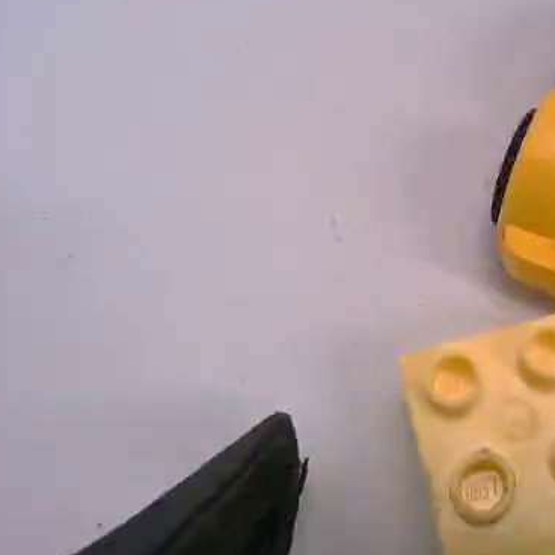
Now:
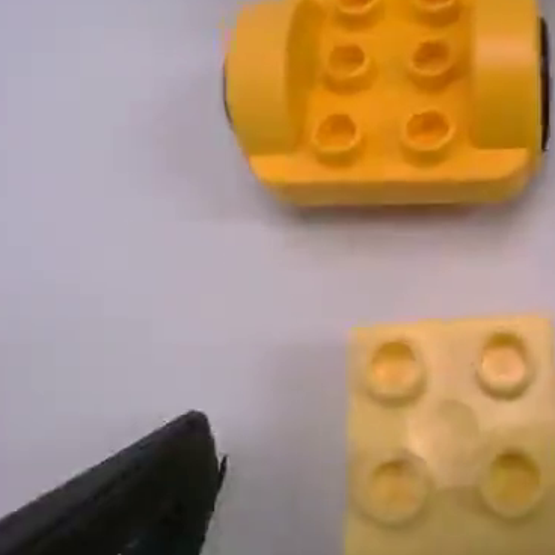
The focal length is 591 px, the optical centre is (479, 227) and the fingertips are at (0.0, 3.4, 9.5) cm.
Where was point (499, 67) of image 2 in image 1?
out of view
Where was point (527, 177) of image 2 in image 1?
out of view
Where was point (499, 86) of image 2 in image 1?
out of view
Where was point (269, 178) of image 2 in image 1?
[517, 253]
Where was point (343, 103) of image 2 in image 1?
out of view
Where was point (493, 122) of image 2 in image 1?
out of view
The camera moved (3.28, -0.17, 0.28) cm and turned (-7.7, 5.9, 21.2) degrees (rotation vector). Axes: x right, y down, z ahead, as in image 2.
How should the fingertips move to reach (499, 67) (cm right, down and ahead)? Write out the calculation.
Same point in image 1: out of view, so can't triangulate
Depth ≈ 10.0 cm
Right of the camera = (x - centre x) * depth / focal length = (499 - 479) * 10.0 / 591 = 0.3 cm
Down from the camera = (y - centre y) * depth / focal length = (67 - 227) * 10.0 / 591 = -2.7 cm
Offset = (right, down, depth) - fingertips = (0.3, -2.7, 10.0) - (0.0, 3.4, 9.5) = (0.3, -6.1, 0.5) cm
Would the fingertips close on that exact spot? no
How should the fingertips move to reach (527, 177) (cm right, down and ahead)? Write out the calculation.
Same point in image 1: out of view, so can't triangulate
Depth ≈ 10.8 cm
Right of the camera = (x - centre x) * depth / focal length = (527 - 479) * 10.8 / 591 = 0.9 cm
Down from the camera = (y - centre y) * depth / focal length = (177 - 227) * 10.8 / 591 = -0.9 cm
Offset = (right, down, depth) - fingertips = (0.9, -0.9, 10.8) - (0.0, 3.4, 9.5) = (0.9, -4.3, 1.3) cm
Would the fingertips close on that exact spot? no
